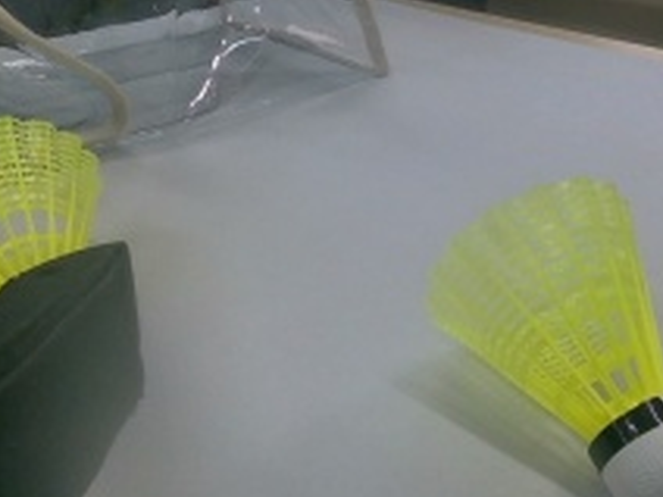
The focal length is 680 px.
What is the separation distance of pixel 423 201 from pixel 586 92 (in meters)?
0.170

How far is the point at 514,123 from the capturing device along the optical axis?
362 millimetres

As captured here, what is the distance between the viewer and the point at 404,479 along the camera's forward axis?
172 millimetres

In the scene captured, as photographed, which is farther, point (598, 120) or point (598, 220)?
point (598, 120)

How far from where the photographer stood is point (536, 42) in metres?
0.493

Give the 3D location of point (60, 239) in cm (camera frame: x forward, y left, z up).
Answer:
(22.9, 8.6, 0.3)

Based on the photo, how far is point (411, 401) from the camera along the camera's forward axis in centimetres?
19.5

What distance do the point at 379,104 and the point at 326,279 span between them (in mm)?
179

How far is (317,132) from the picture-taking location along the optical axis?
37.2cm

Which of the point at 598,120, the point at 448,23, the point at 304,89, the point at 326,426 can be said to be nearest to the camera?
the point at 326,426

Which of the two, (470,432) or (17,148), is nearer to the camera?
(470,432)

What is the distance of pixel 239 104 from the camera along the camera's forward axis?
413 millimetres

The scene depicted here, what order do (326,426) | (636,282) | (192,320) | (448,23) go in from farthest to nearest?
(448,23)
(192,320)
(326,426)
(636,282)

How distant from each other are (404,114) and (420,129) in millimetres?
24

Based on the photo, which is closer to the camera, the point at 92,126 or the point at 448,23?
the point at 92,126

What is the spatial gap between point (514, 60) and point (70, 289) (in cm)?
43.4

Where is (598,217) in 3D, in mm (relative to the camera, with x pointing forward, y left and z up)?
(170, -69, 8)

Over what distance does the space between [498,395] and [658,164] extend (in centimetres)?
17.9

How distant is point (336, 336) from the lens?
223mm

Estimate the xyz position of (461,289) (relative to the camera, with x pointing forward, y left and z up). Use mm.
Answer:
(177, -34, -11)

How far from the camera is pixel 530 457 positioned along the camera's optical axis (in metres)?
0.174

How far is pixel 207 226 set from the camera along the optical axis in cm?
29.1
